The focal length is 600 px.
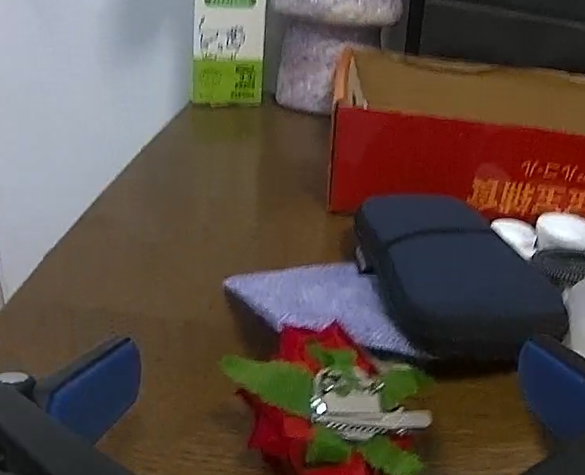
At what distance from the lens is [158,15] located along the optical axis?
670 millimetres

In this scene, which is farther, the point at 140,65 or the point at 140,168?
the point at 140,65

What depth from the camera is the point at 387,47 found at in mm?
616

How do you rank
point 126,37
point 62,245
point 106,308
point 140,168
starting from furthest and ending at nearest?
point 126,37 > point 140,168 > point 62,245 > point 106,308

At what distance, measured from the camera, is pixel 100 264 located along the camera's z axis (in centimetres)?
30.8

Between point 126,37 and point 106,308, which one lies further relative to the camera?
point 126,37

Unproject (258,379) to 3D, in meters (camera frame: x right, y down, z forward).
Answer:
(-0.010, 0.041, 0.170)

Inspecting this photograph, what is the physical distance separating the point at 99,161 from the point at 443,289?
25.01 inches

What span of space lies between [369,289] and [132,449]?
4.72 inches

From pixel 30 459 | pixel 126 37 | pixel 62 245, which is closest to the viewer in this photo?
pixel 30 459

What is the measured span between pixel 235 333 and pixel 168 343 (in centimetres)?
3.0

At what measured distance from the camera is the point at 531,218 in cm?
35.3

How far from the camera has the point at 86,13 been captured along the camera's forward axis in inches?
26.58

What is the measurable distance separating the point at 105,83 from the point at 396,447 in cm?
65.0

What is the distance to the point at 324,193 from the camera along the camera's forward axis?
1.334ft

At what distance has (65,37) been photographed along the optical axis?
691 mm

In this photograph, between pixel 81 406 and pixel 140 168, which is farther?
pixel 140 168

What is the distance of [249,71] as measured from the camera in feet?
1.939

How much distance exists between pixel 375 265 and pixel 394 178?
0.092 meters

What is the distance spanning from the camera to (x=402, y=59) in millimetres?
534

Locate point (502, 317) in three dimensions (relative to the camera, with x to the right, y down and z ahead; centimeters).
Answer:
(7.8, 3.1, 21.3)

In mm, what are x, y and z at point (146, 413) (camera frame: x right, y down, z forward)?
(-55, 67, 214)

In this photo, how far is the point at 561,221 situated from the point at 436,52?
266 mm
